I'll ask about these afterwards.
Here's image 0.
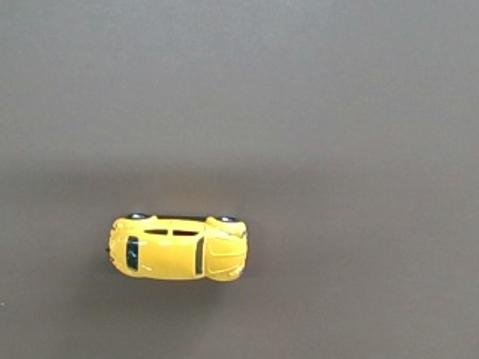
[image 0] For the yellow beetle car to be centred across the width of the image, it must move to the right.
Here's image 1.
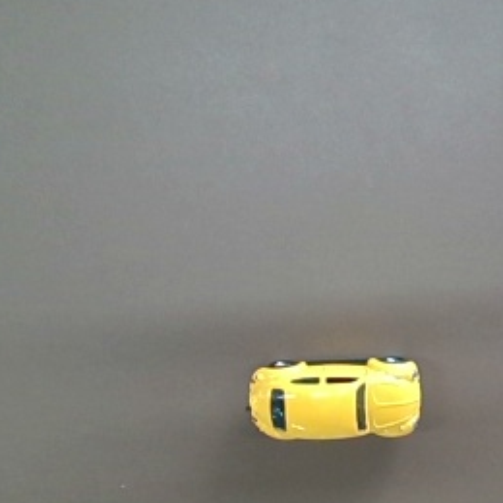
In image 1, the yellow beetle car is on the right.
